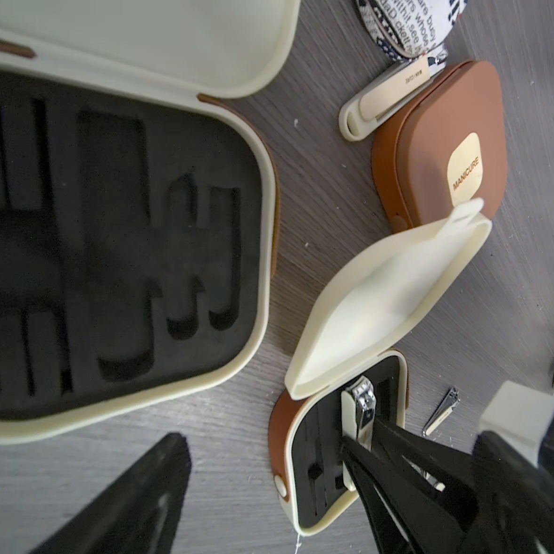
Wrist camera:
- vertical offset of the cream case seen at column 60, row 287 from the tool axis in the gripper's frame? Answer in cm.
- 3.8cm up
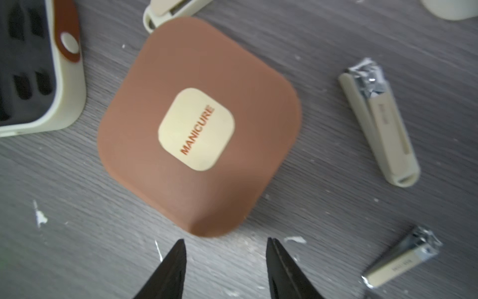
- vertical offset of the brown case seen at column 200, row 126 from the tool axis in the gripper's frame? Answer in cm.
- 5.6cm up
